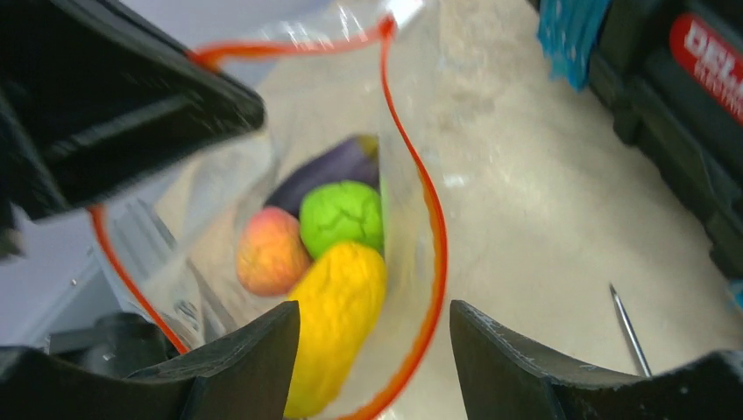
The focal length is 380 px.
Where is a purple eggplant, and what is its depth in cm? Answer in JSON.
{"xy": [349, 162], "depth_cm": 31.5}
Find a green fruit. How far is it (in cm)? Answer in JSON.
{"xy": [342, 206], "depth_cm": 27.3}
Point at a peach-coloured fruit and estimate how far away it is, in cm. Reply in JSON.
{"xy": [274, 260], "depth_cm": 29.4}
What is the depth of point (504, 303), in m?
0.305
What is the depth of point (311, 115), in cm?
46.3
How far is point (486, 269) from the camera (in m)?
0.320
